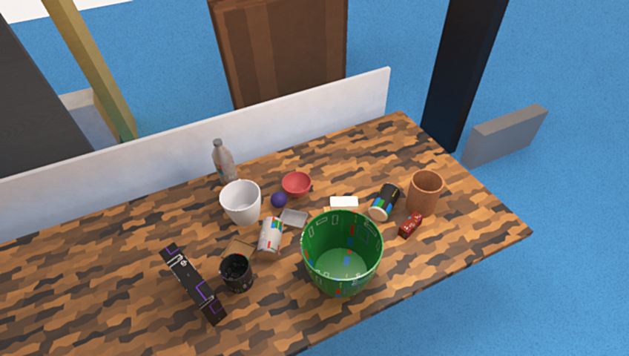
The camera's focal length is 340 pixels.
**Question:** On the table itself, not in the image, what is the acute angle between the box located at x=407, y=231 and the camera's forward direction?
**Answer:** Roughly 47°.

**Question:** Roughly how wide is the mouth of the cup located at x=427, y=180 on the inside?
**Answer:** Roughly 89mm.

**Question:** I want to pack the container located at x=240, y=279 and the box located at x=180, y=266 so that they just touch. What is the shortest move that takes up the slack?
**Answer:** Roughly 42mm.

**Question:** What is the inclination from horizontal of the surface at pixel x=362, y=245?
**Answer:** Roughly 76°.

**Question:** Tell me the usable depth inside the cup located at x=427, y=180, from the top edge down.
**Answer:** Roughly 129mm.

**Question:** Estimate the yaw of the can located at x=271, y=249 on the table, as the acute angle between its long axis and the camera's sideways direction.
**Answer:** Roughly 87°.

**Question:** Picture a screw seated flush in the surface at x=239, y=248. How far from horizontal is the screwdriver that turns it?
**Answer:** Roughly 90°.

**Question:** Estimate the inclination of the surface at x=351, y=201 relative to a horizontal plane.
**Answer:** Roughly 0°.

